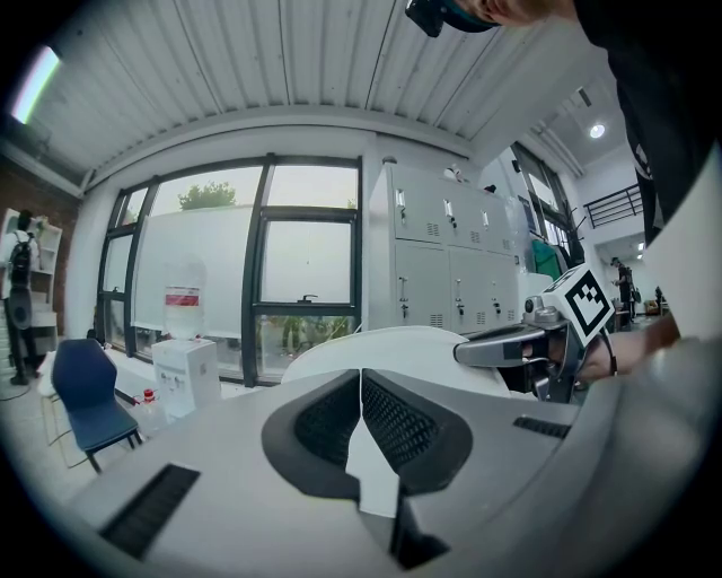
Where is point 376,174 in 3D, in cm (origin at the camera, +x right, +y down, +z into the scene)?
(14.8, -97.4, 134.0)

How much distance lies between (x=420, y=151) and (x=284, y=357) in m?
2.419

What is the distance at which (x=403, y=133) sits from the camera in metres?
1.341

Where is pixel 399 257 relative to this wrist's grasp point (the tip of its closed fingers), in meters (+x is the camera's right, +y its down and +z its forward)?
(0.181, -0.181, 0.665)

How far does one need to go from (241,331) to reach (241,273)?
0.504m

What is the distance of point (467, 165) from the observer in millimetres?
1545

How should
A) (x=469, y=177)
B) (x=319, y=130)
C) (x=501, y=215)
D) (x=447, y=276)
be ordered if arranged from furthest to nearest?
(x=469, y=177) > (x=319, y=130) > (x=501, y=215) > (x=447, y=276)

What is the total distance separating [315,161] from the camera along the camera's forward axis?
5.092ft

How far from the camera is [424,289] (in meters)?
0.780

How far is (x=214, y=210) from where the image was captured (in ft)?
4.411

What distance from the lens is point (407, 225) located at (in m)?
0.798

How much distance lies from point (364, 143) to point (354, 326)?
1.776 meters

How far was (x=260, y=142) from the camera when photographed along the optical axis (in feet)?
4.098

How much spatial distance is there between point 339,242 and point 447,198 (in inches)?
37.38

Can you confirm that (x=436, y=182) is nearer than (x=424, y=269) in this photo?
No

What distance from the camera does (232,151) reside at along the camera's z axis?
127.2cm

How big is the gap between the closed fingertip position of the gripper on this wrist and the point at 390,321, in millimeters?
651

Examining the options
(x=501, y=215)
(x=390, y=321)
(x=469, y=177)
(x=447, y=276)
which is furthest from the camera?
(x=469, y=177)

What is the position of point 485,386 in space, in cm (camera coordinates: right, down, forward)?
(15.0, 12.0, 15.8)

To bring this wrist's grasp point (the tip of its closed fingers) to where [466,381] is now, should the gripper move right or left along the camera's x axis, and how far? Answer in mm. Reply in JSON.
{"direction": "right", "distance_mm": 121}

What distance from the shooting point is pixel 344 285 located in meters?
1.485

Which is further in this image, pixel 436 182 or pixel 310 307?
pixel 310 307

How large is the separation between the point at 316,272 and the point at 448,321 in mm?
1092

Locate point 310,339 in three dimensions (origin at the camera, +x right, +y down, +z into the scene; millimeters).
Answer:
(-431, 480, 1448)

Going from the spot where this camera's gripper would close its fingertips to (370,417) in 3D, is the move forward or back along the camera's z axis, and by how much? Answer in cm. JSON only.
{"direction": "back", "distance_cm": 1.9}

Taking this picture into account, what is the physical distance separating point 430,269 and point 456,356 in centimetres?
67.0

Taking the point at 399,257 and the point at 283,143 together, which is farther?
the point at 283,143
